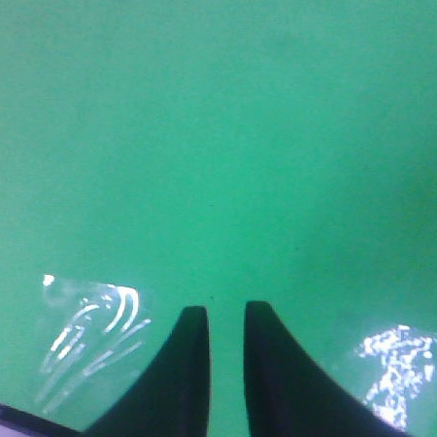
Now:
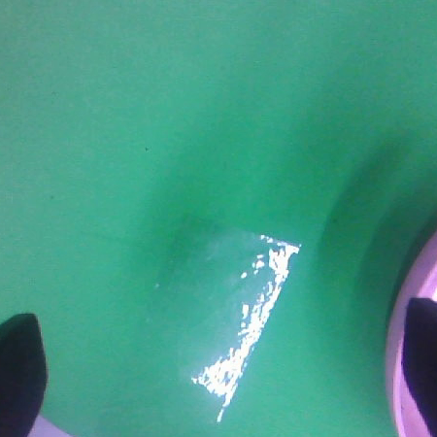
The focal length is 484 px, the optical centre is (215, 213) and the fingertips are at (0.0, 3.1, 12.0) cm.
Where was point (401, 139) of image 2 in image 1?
out of view
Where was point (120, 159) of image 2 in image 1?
[272, 260]
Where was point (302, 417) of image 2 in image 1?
out of view
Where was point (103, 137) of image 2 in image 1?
[255, 240]
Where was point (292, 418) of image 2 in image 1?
out of view
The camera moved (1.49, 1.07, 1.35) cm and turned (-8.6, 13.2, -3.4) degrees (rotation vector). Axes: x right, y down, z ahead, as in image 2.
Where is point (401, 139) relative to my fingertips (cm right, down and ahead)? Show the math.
In image 1: out of view, so can't triangulate
Depth: about 21.7 cm
Right of the camera = (x - centre x) * depth / focal length = (401 - 215) * 21.7 / 484 = 8.3 cm
Down from the camera = (y - centre y) * depth / focal length = (139 - 213) * 21.7 / 484 = -3.3 cm
From the fingertips = (right, down, depth) - fingertips = (8.3, -3.3, 21.7) - (0.0, 3.1, 12.0) = (8.3, -6.4, 9.7) cm
Between the fingers? no
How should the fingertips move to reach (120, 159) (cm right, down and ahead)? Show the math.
In image 1: (272, 260)
Lens distortion: small
Without the rotation = (272, 260) rotated by (8.6, -13.2, 3.4) degrees = (159, 187)
Parallax in x = 159 - 120 = 39 px
Pixels from centre = 159 - 215 = -56 px
Depth = (focal length * move right - pixels from centre * move ahead) / parallax = (484 * 1.49 - (-56) * 1.35) / 39 = (721.16 - (-75.6)) / 39 = 796.76 / 39 = 20.4 cm
Right of the camera = (x - centre x) * depth / focal length = (120 - 215) * 20.4 / 484 = -4.0 cm
Down from the camera = (y - centre y) * depth / focal length = (159 - 213) * 20.4 / 484 = -2.3 cm
From the fingertips = (right, down, depth) - fingertips = (-4.0, -2.3, 20.4) - (0.0, 3.1, 12.0) = (-4.0, -5.4, 8.4) cm
Between the fingers? no
